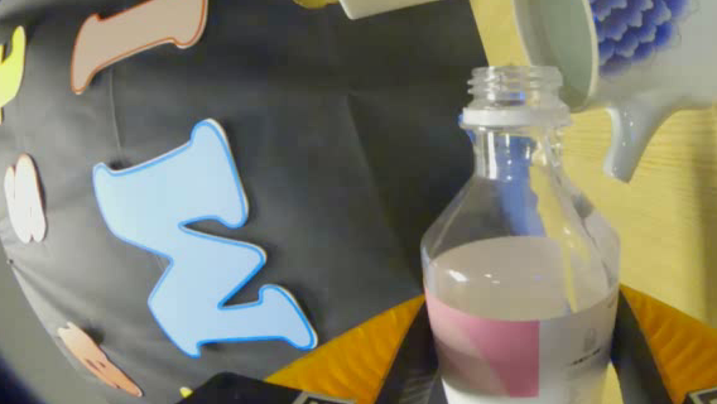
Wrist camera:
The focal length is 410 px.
What is the distance between the camera and pixel (x=509, y=402)? Roughly is fine.
Answer: 10 cm
What is the distance between the camera and pixel (x=275, y=177)? Roughly is fine.
Answer: 53 cm
What is the distance between the camera and pixel (x=375, y=288)? Roughly is fine.
Answer: 54 cm
What is the distance between the camera and pixel (x=496, y=386)? Roughly is fine.
Answer: 10 cm
What is the distance between the camera and pixel (x=390, y=225)? Roughly is fine.
Answer: 52 cm
What is the distance between the camera and pixel (x=468, y=381)? Roughly is fine.
Answer: 11 cm
Depth of pixel (x=205, y=326) from the viewer? Roughly is fine.
Answer: 60 cm
